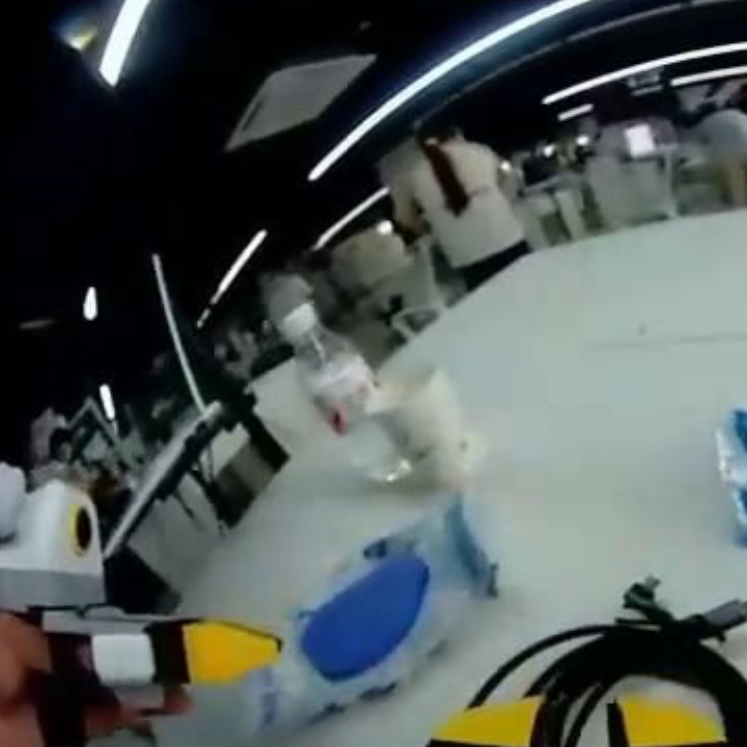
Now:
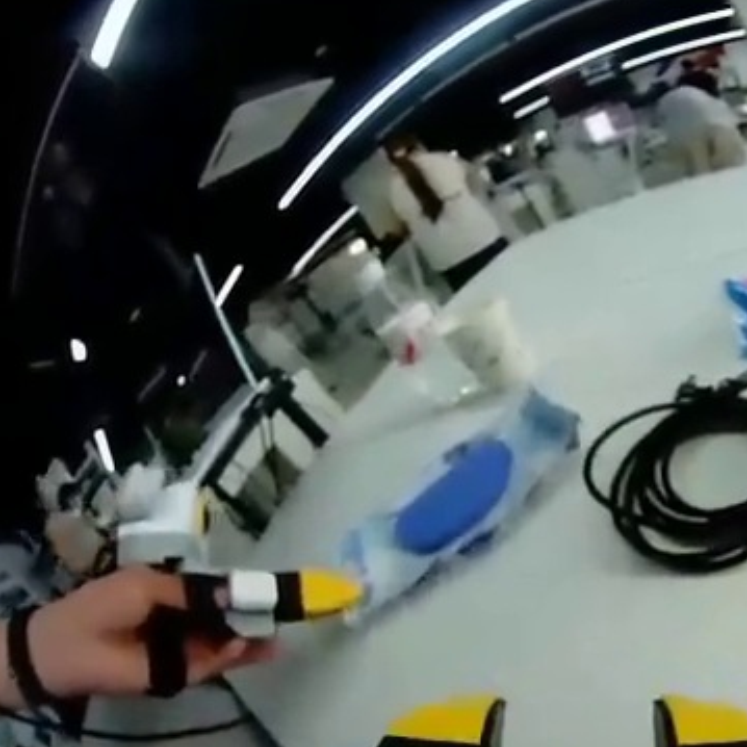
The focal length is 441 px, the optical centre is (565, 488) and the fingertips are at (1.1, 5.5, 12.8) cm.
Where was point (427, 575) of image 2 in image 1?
[329, 711]
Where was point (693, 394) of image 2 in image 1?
[645, 609]
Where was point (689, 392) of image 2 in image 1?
[641, 604]
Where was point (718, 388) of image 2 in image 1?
[681, 619]
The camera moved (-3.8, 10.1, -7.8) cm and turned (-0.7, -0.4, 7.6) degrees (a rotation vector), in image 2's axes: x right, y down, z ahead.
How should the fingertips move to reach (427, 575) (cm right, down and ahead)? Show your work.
Same point in image 1: (329, 711)
Lens distortion: too large to triangulate
Estimated depth: about 28.4 cm
Right of the camera: about -9.3 cm
Down from the camera: about 5.9 cm
Offset = (right, down, depth) - fingertips = (-9.3, 5.9, 28.4) - (1.1, 5.5, 12.8) = (-10.4, 0.4, 15.6) cm
Between the fingers? no
